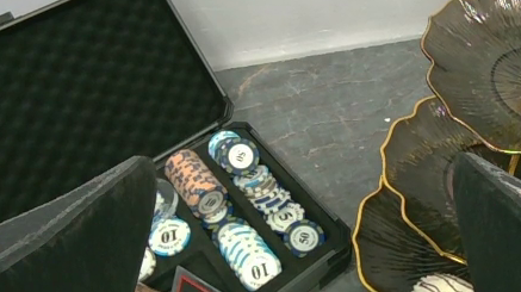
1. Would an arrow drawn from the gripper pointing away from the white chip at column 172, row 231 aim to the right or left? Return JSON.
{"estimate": "right"}
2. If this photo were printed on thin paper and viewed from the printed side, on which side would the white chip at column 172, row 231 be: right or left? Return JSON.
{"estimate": "left"}
